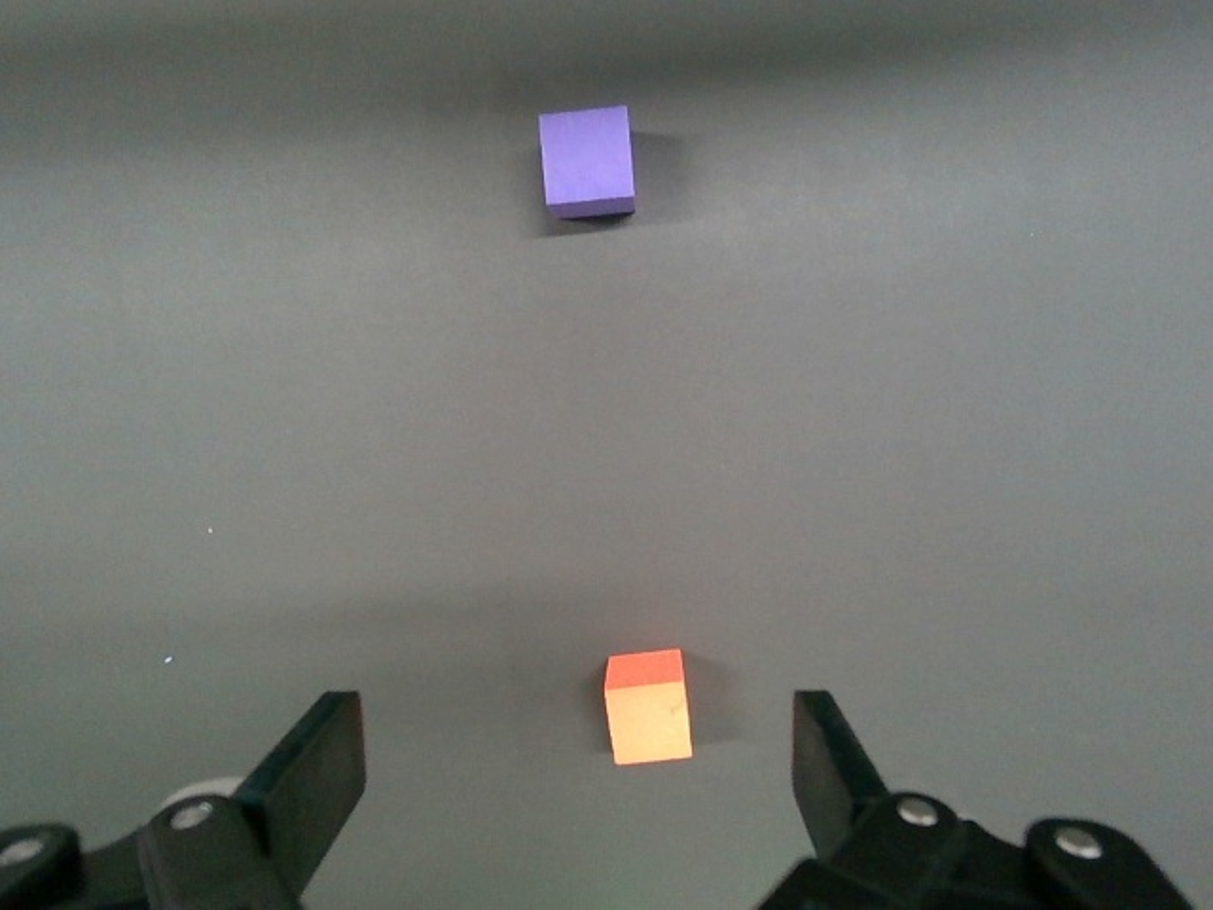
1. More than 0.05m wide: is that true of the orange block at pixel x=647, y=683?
Yes.
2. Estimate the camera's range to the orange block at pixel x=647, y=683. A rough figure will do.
56cm.
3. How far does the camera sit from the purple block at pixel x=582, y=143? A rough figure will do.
50cm.
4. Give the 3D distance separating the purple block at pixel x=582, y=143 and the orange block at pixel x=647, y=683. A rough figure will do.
40cm.
